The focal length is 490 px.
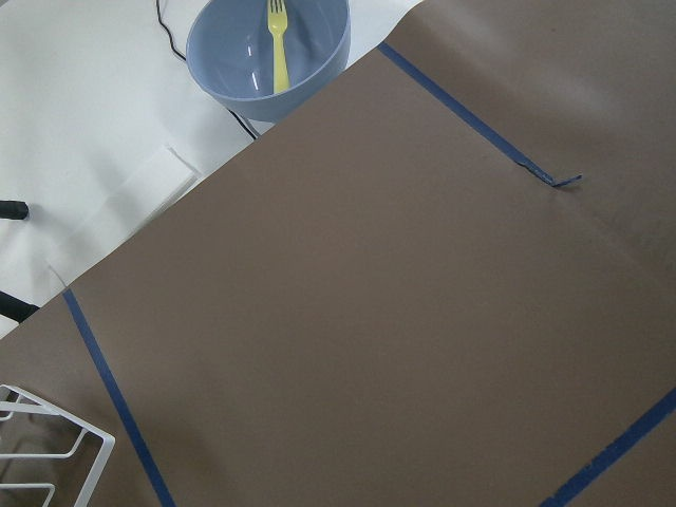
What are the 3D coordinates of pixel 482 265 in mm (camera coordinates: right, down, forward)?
(115, 7, 394)

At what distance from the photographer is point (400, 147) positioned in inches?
17.74

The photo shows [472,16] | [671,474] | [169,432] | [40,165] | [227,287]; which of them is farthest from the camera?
[40,165]

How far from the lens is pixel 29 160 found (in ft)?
2.290

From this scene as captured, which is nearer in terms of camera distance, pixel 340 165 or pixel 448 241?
pixel 448 241

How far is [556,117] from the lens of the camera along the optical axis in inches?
16.77

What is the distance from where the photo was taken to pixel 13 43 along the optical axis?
2.643 feet

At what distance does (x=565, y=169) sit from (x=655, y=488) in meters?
0.241

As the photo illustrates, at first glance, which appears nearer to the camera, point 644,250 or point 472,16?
point 644,250

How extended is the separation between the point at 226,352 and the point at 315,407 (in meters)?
0.092

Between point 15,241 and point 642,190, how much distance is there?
2.354 ft

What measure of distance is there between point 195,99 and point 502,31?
400mm

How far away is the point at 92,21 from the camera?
0.778 m

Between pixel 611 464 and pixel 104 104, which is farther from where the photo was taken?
pixel 104 104

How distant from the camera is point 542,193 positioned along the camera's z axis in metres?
0.404

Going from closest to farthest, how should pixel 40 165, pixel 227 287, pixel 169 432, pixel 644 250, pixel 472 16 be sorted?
pixel 644 250, pixel 169 432, pixel 227 287, pixel 472 16, pixel 40 165

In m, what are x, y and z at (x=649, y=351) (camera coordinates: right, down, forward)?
(0.218, 0.067, 0.344)

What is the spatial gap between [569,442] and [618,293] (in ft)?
0.376

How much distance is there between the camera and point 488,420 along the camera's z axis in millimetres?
352

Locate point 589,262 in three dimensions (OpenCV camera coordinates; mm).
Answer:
(192, 5, 375)

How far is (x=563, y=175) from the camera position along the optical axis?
0.406 metres

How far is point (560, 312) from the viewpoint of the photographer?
367 mm

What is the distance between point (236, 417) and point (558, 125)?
0.365 m
